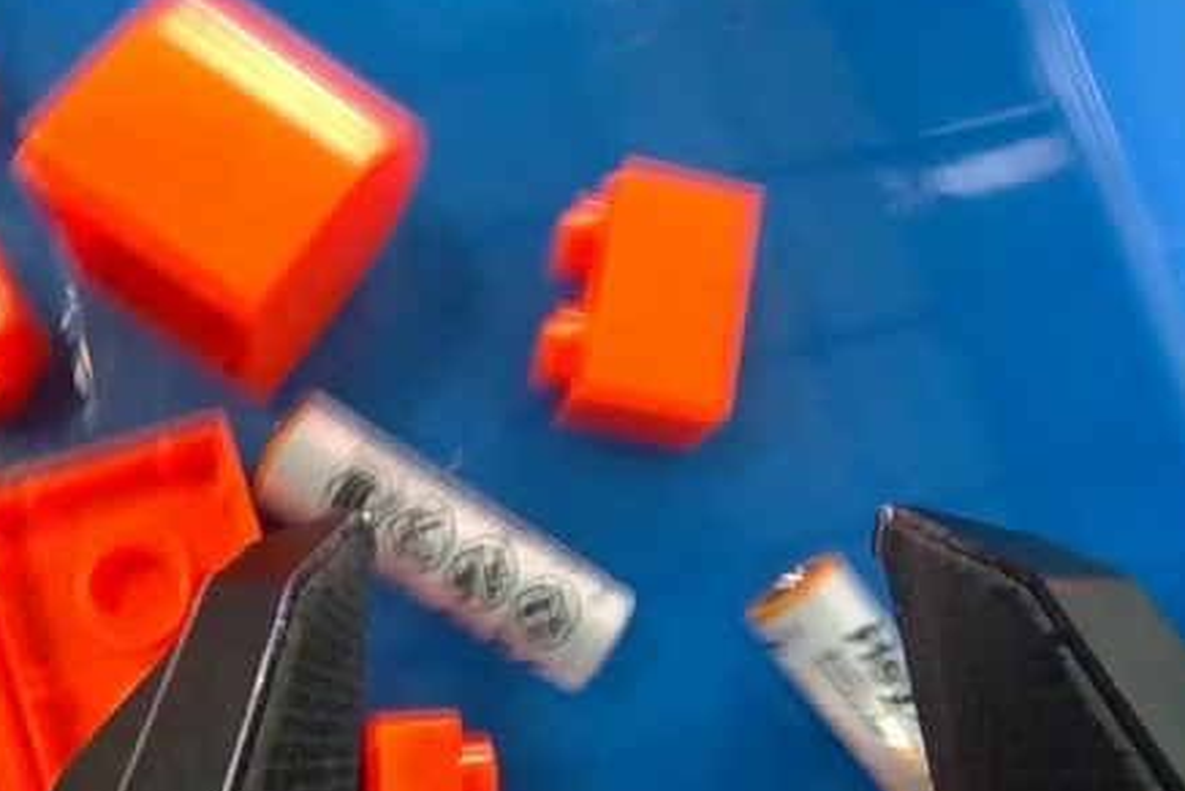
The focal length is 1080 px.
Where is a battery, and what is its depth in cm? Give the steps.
Pixel: (449, 547)
Edges: (275, 439), (609, 648)
Span in the image = sqrt((609 - 275)^2 + (648 - 439)^2) = 394 px
Actual span: about 5.0 cm
Depth = focal length * actual span / span in the image = 1080 * 5.0 / 394 = 13.7 cm
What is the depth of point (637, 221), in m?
0.142
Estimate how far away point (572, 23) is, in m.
0.163
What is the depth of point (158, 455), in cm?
12.1
